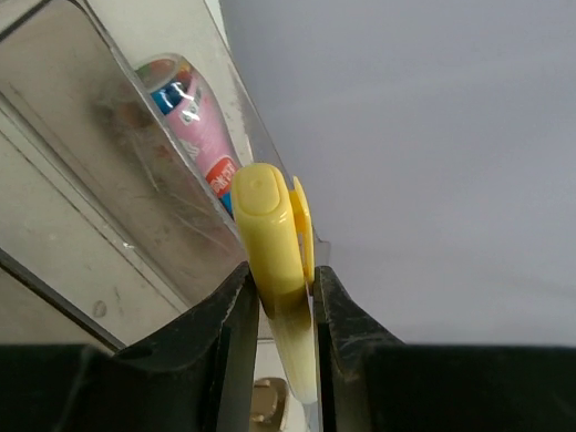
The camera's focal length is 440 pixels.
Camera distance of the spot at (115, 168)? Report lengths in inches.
Approximately 7.6 in

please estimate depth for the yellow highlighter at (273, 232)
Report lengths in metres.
Approximately 0.104 m

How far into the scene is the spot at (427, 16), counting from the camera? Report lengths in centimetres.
Approximately 37.5 cm

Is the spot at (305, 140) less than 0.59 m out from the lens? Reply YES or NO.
YES

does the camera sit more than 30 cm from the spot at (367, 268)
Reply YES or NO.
YES

